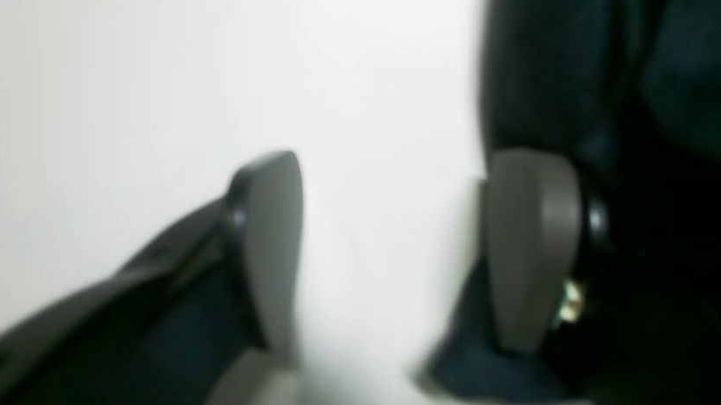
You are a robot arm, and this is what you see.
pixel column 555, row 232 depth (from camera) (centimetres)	8
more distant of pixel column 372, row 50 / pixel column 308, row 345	pixel column 308, row 345
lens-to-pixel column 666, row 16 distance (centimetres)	10
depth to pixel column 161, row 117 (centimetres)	12
